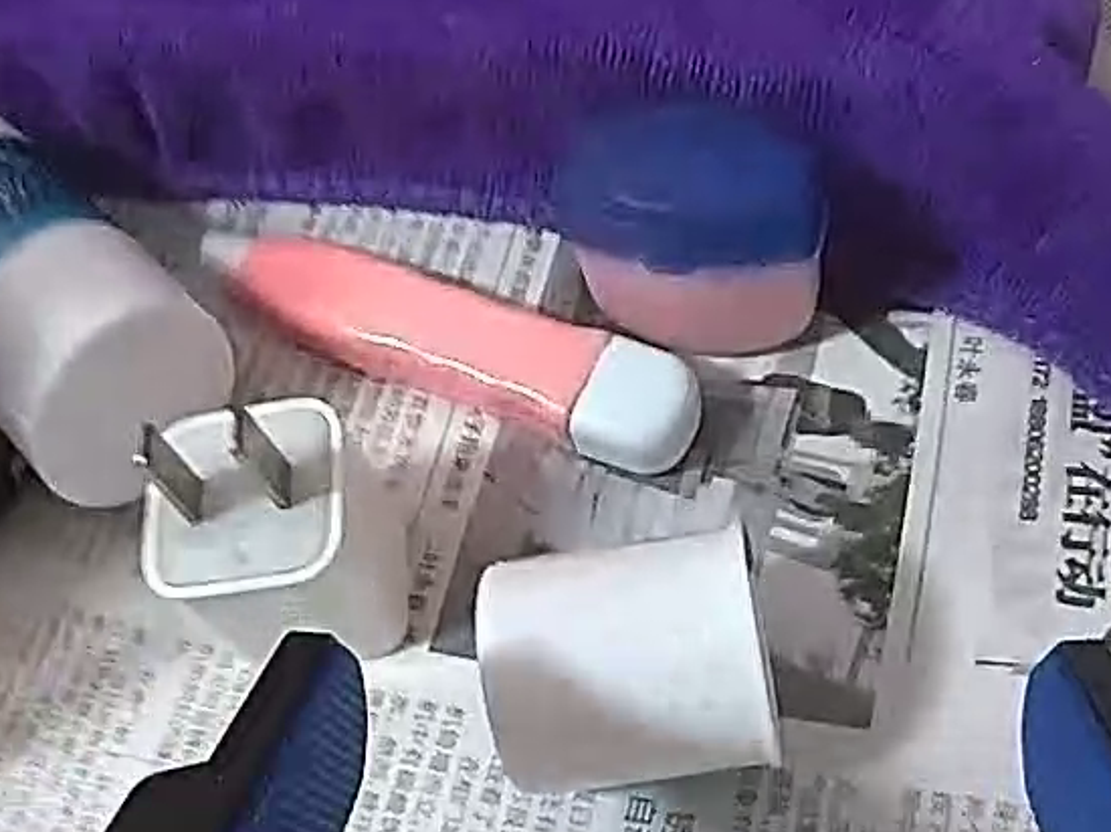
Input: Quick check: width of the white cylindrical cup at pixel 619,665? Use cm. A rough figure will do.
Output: I'd put it at 3 cm.
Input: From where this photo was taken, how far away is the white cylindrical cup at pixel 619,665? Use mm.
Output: Roughly 132 mm.
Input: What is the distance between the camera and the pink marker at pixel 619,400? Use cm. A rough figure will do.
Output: Somewhere near 17 cm.
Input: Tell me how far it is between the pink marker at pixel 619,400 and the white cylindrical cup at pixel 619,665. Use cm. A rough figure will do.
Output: Best guess: 5 cm.
